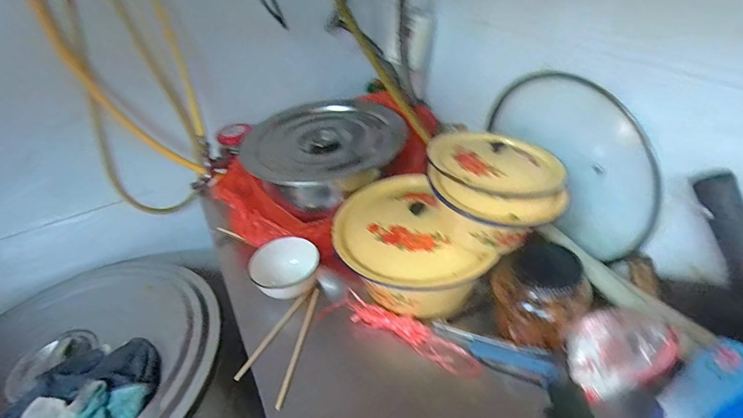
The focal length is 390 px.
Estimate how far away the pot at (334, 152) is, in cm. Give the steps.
Endpoints: (275, 200), (395, 110)
Physical size ≈ 29.4 cm
Apparent size = √((395 − 275)² + (200 − 110)²) = 150 px
Depth = focal length × physical size / apparent size = 390 × 29.4 / 150 = 76.4 cm
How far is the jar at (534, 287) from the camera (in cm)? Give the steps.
Endpoints: (541, 238), (541, 347)
Physical size ≈ 14.7 cm
Apparent size = 347 − 238 = 109 px
Depth = focal length × physical size / apparent size = 390 × 14.7 / 109 = 52.6 cm
